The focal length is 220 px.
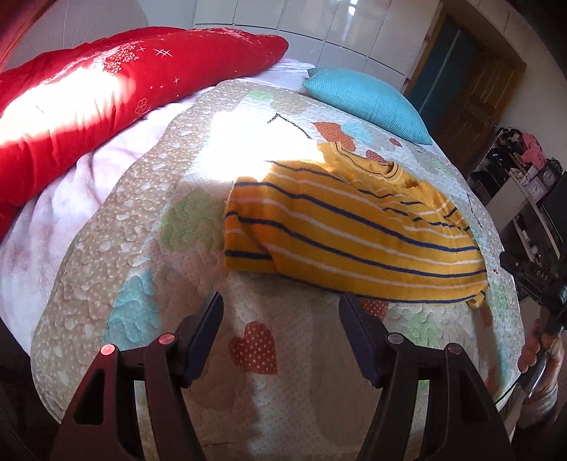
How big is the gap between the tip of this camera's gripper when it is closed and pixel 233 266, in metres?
0.070

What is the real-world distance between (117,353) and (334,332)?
177 mm

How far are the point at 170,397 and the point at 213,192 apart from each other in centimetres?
23.7

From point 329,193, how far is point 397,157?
1.216ft

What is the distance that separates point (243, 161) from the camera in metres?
0.302

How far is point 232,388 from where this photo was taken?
5.29 inches

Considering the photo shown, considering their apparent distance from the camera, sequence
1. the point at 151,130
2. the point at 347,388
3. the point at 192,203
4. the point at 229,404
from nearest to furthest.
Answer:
the point at 229,404 < the point at 347,388 < the point at 192,203 < the point at 151,130

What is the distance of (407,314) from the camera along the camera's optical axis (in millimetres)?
213

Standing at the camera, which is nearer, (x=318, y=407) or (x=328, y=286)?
(x=318, y=407)

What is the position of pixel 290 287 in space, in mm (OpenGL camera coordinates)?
(9, -48, -206)

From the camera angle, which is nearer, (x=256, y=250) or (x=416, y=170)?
(x=256, y=250)

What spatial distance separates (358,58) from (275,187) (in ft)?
6.810

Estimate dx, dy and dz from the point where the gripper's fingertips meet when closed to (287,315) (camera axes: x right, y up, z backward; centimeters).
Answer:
(0.6, -3.5, -5.7)

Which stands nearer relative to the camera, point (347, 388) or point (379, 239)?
point (347, 388)

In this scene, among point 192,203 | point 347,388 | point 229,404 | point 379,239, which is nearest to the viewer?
point 229,404

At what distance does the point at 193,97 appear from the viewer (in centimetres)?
41.8

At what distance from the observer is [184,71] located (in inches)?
13.01

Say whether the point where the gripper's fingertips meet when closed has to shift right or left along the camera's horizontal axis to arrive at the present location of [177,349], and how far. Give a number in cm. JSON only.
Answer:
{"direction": "left", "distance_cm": 3.9}

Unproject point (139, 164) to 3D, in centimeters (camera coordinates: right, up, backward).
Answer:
(-20.2, 10.3, -25.0)

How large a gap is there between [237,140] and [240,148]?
0.025m

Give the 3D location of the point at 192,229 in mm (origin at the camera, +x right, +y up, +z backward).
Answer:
(-93, 8, -216)

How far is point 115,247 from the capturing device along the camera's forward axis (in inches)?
6.96

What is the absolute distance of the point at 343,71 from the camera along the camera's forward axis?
19.57 inches

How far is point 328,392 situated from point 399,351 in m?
0.123

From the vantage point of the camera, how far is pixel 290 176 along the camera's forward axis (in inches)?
8.93

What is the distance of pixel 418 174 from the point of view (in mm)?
445

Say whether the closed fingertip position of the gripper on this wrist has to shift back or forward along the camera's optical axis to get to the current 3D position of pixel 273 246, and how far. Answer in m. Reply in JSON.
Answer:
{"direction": "forward", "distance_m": 0.058}
